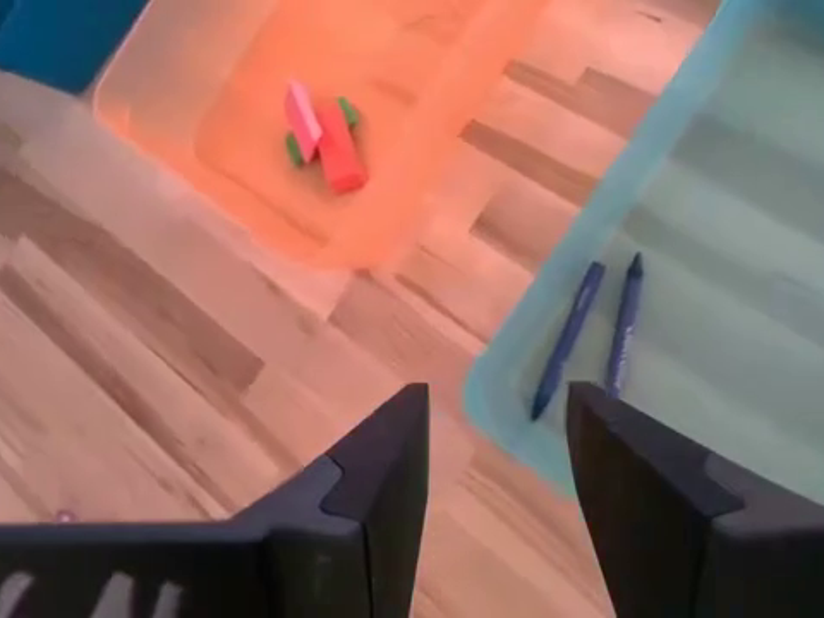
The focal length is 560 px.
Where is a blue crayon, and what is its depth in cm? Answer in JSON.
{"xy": [591, 282], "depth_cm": 29.1}
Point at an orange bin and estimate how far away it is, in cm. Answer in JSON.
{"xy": [409, 57], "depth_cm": 34.1}
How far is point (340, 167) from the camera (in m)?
0.330
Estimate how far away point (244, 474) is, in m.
0.338
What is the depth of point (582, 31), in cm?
31.4
